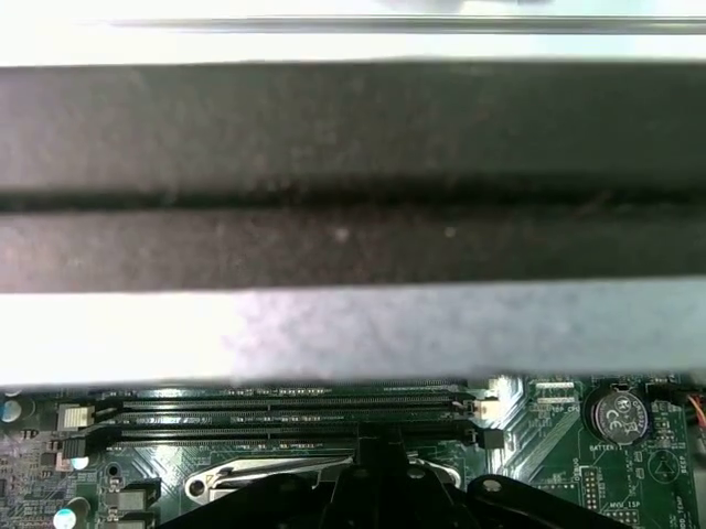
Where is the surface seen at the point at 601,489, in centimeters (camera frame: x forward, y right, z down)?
(16.6, 9.5, 8.5)

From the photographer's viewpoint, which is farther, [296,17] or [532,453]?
[296,17]

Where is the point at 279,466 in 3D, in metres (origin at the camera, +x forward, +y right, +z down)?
(0.163, -0.028, 0.074)

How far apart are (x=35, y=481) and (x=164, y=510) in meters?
0.050

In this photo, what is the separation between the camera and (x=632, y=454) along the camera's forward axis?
0.552 ft

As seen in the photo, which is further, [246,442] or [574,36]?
[574,36]

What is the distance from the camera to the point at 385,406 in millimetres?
166

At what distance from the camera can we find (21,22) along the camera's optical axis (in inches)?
8.17

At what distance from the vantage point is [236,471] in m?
0.162

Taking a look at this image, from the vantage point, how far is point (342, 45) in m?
0.210

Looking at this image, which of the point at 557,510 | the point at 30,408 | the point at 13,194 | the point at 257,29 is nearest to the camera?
the point at 13,194

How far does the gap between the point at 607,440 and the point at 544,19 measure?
0.196m

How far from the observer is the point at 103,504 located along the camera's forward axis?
0.160 m

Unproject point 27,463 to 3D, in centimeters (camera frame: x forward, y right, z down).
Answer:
(16.2, -12.3, 7.3)

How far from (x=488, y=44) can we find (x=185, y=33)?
0.147 m

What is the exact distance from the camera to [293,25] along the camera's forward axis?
0.688 ft

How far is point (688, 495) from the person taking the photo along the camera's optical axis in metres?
0.167

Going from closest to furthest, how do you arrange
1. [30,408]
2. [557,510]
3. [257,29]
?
1. [557,510]
2. [30,408]
3. [257,29]

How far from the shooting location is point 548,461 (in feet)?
0.547

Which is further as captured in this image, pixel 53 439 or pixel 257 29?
pixel 257 29

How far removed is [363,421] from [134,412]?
86mm

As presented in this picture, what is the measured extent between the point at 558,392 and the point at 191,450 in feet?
0.471

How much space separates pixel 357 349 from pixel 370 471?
8.7 cm
